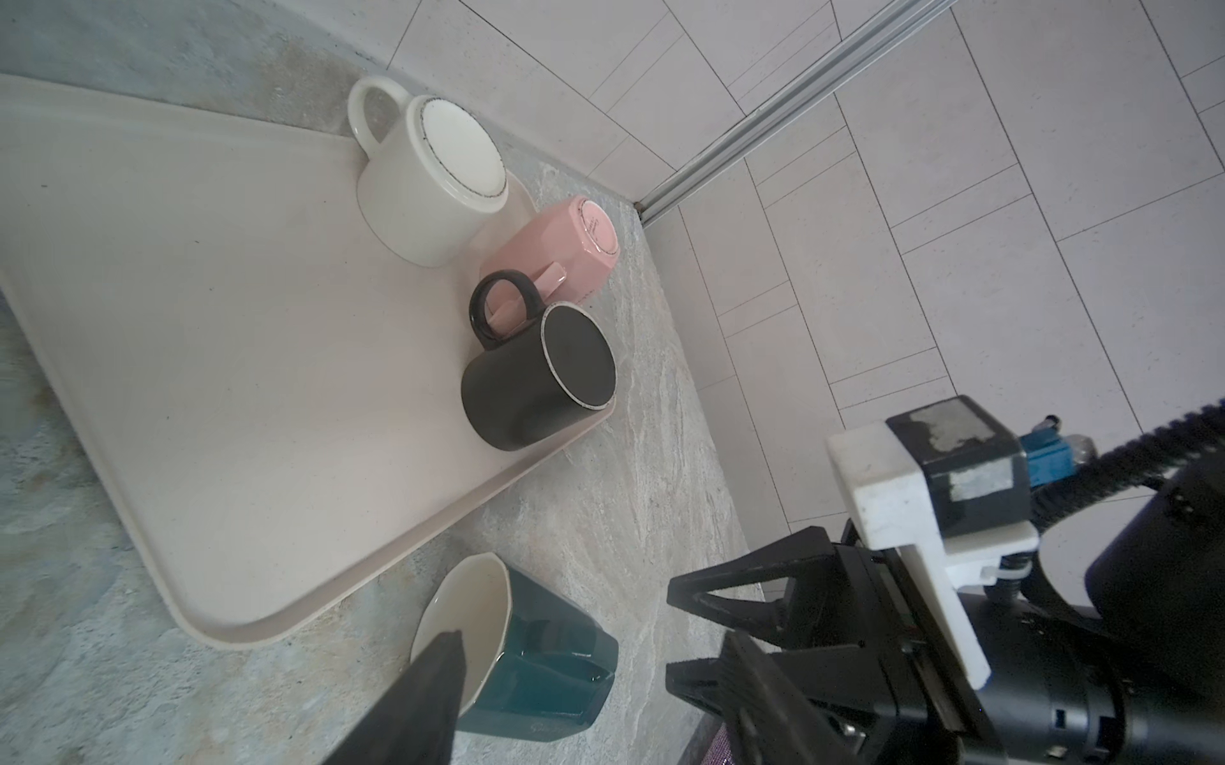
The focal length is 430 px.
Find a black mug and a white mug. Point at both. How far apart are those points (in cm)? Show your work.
Black mug: pixel (542, 378), depth ~ 28.3 cm
White mug: pixel (431, 184), depth ~ 28.2 cm
Gap in the image plane ~ 14.1 cm
Depth gap = 28.3 - 28.2 = 0.1 cm
Straight-line distance = sqrt(gap in the image plane**2 + depth gap**2) = sqrt(14.1**2 + 0.1**2) = 14.1 cm
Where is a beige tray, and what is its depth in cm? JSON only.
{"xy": [252, 354], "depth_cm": 23.8}
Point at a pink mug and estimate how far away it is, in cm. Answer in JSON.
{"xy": [563, 248], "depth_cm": 33.4}
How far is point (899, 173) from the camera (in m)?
0.554
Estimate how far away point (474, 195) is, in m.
0.296
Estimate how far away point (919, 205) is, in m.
0.545
